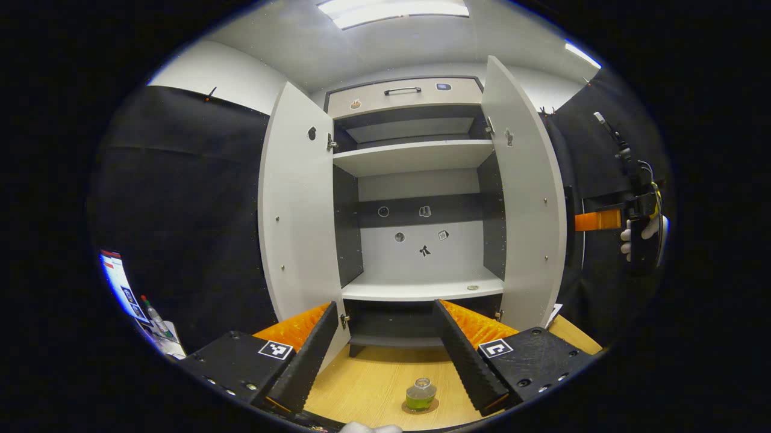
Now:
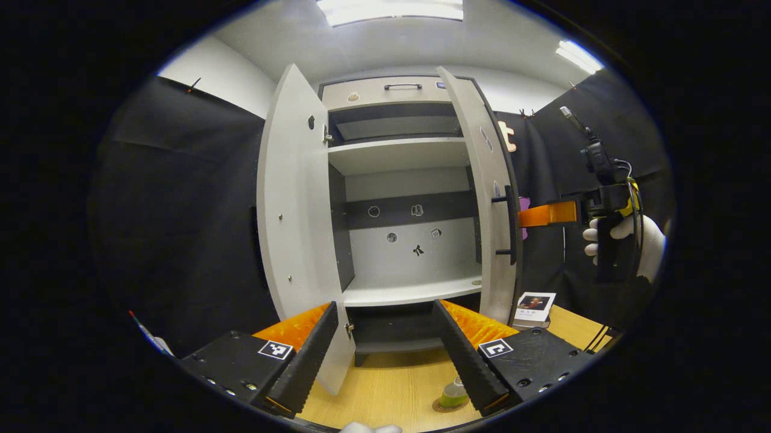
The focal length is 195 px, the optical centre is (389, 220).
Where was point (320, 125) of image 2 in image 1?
[322, 134]
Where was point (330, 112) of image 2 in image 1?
[335, 119]
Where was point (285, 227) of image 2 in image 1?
[282, 228]
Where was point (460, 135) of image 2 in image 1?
[471, 137]
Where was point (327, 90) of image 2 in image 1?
[332, 98]
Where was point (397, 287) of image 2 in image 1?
[396, 285]
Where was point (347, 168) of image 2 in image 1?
[357, 170]
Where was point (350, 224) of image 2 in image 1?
[360, 222]
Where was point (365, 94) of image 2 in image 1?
[367, 101]
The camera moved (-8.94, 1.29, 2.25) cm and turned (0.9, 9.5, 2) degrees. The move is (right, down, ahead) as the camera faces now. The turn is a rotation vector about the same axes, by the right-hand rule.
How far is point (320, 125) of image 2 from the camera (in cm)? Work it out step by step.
Match in image 1: (322, 134)
Lens distortion: too large to triangulate
Depth ~ 39.1 cm
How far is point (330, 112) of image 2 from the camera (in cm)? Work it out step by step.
Match in image 1: (335, 119)
Lens distortion: too large to triangulate
Depth ~ 45.0 cm
